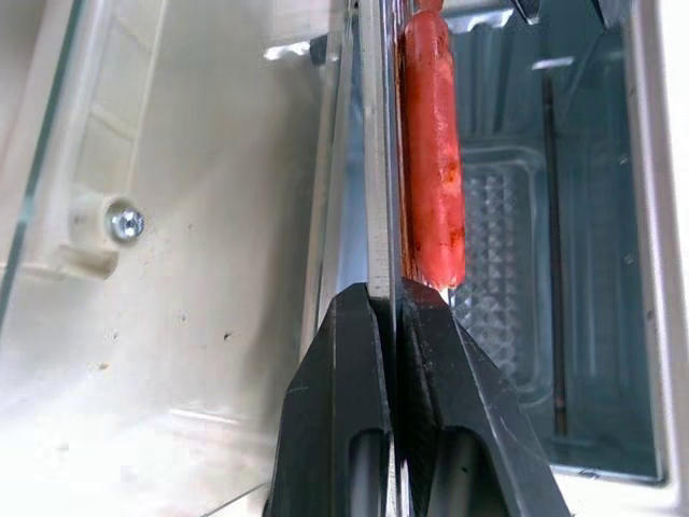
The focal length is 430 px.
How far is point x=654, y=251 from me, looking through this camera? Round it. about 16 centimeters
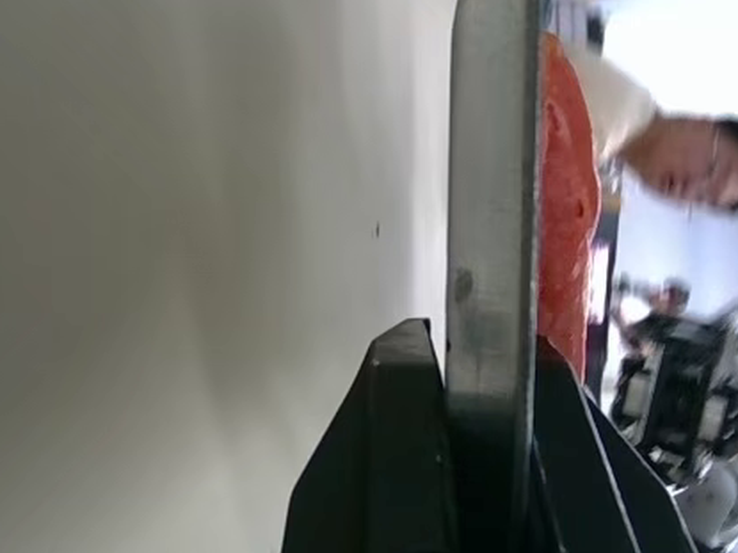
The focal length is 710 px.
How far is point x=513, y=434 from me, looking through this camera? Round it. about 6 centimeters
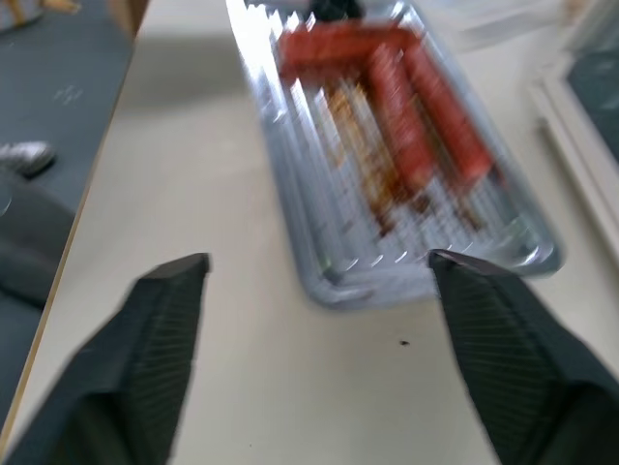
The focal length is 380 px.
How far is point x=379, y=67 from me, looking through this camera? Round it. about 28 centimeters
